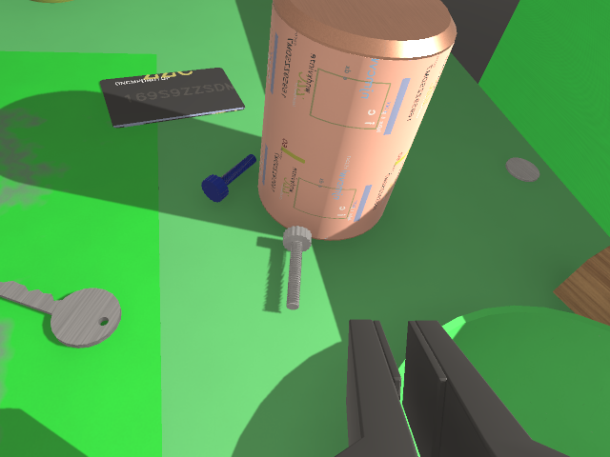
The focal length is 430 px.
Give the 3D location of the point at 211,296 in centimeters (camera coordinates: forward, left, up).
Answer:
(19.7, 4.3, -3.1)

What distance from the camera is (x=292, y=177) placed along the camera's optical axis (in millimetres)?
198

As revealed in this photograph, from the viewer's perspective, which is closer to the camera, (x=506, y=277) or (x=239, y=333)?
(x=239, y=333)

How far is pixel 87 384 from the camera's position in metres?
0.165

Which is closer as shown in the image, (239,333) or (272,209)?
(239,333)

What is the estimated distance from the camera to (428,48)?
0.152 metres

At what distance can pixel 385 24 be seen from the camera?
15.4 centimetres

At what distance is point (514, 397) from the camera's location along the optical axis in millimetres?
178

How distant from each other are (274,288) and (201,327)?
0.125ft

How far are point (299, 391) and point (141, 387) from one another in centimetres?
6.2

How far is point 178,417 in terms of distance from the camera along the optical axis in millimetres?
162

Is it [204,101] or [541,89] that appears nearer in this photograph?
[204,101]

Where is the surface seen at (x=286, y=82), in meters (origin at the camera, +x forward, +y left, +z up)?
(0.169, 0.007, 0.058)

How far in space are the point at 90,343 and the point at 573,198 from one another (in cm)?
29.3

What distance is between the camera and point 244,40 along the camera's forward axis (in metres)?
0.355

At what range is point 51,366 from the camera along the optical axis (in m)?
0.167

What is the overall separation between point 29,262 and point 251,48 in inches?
9.38
